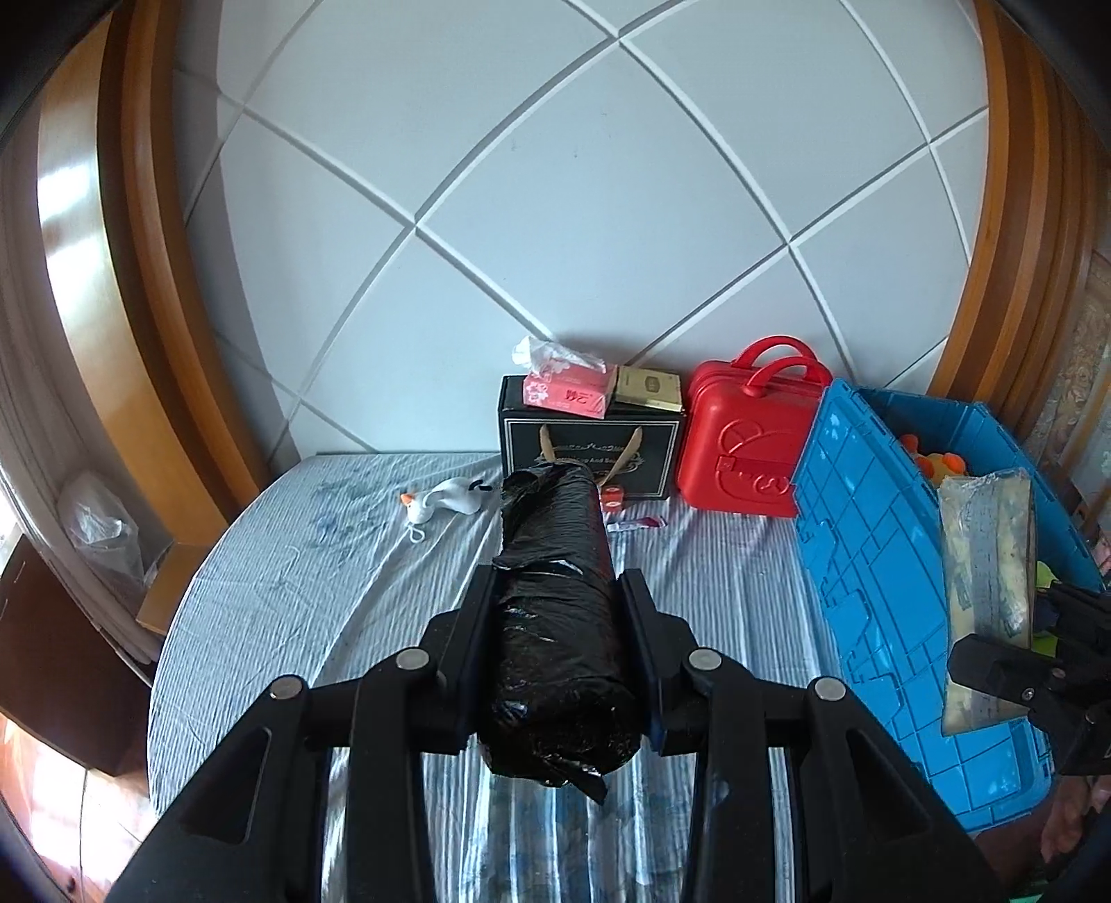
<question>width of the small red-white box located at (x=573, y=390), in cm?</question>
<answer>7.0</answer>
<question>The small red-white box located at (x=573, y=390), length end to end, in cm?</question>
<answer>12.4</answer>
<question>Estimate the distance between the camera and the small red-white box located at (x=573, y=390). [cm]</question>
<answer>57.9</answer>
<question>please estimate depth for the red carry case located at (x=750, y=415)
[cm]</question>
<answer>57.0</answer>
